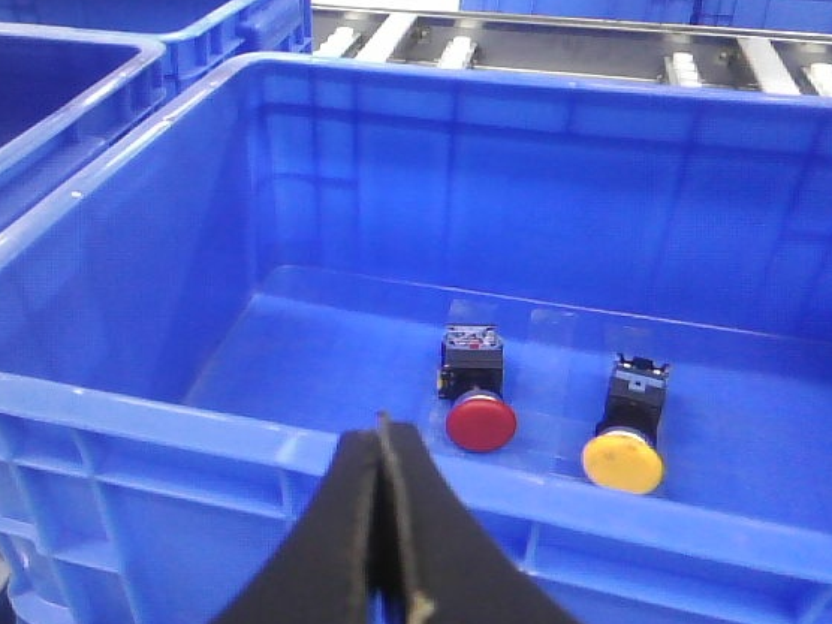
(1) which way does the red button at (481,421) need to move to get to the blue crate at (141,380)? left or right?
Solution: Left.
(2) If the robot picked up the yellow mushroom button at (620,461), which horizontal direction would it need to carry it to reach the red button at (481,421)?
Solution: Left.
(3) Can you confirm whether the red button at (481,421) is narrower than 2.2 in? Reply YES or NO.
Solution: YES.
